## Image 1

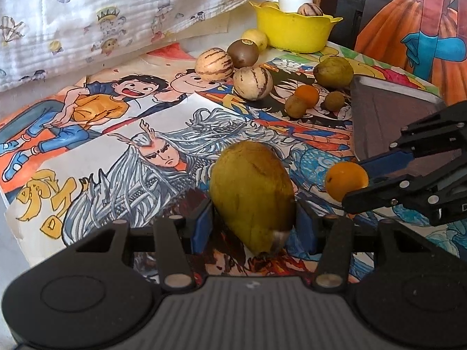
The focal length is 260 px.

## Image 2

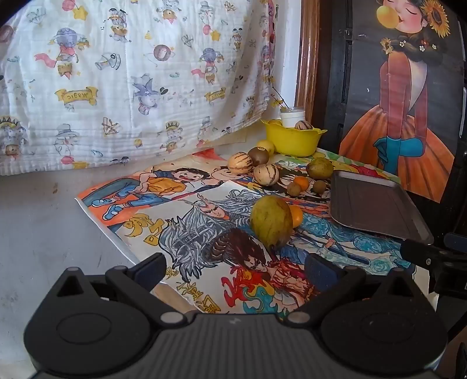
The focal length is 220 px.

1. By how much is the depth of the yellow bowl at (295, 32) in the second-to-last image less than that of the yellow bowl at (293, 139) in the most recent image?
4 inches
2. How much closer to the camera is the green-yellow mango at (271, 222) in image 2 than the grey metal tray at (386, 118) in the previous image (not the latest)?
4 inches
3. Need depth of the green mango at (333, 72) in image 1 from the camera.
15 inches
